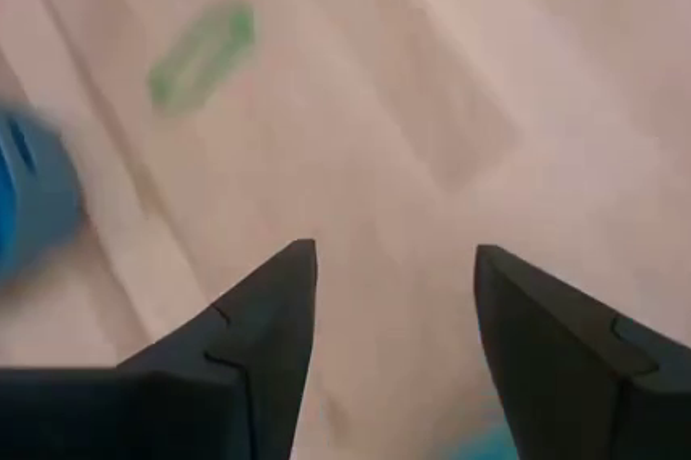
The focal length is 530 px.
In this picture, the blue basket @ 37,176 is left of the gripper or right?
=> left
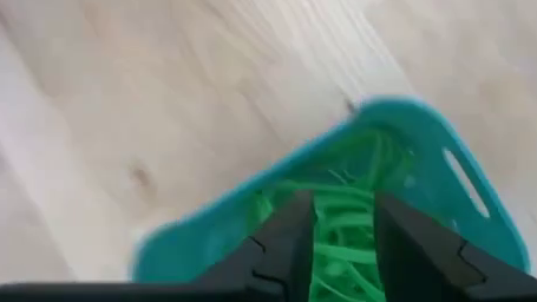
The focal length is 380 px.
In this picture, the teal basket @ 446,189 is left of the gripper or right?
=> right
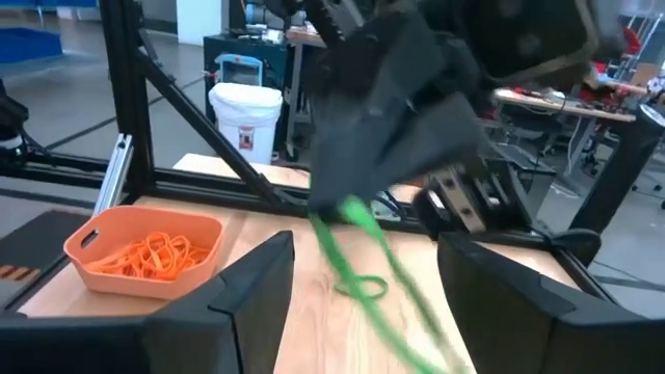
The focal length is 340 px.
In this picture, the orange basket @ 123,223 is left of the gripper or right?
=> left
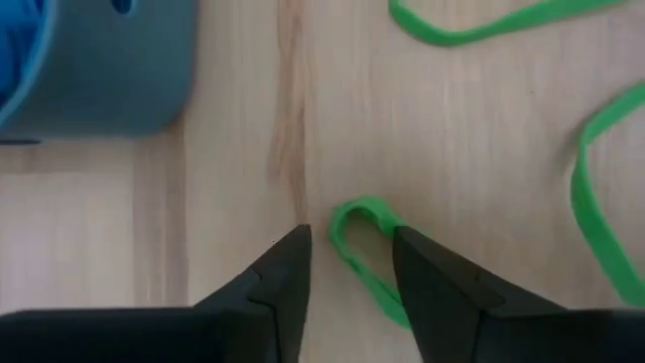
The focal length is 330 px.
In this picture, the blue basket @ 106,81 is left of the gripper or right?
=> left
